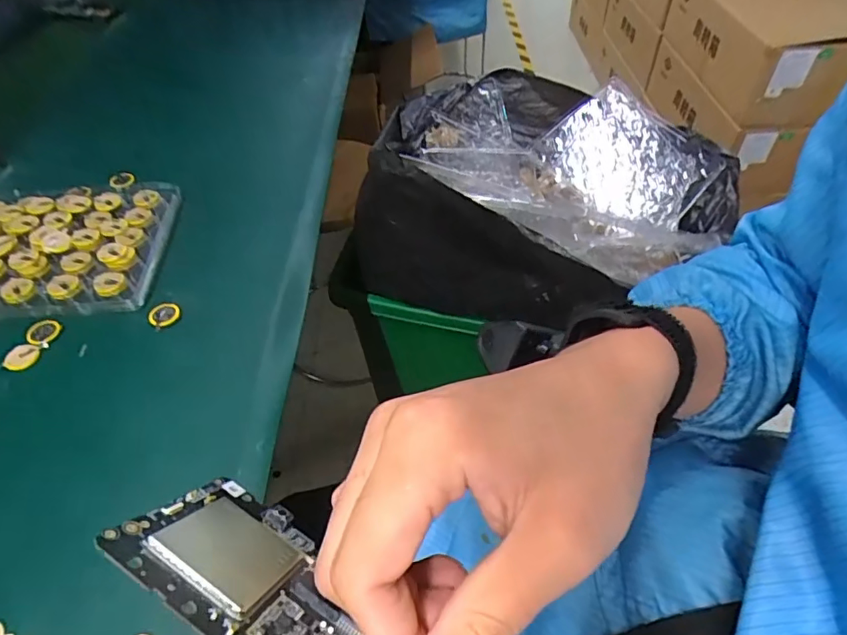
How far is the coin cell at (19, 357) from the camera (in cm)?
32.7
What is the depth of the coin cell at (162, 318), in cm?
35.0
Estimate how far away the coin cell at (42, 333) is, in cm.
34.1
